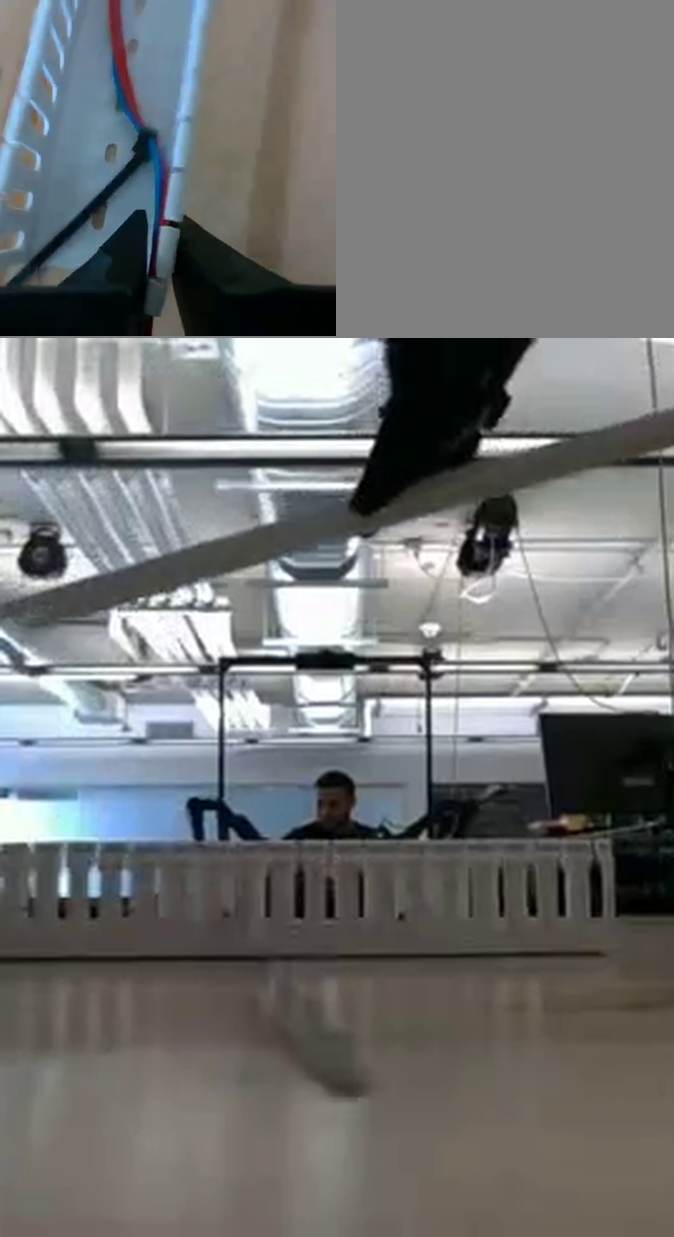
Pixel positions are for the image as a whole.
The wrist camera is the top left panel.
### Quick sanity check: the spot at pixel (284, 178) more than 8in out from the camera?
No.

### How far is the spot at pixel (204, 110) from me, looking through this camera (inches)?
6.1in.

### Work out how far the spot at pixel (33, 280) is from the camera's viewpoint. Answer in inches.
4.7in.

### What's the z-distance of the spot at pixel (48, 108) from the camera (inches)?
5.1in.

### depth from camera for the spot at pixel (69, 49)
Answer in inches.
5.6in.

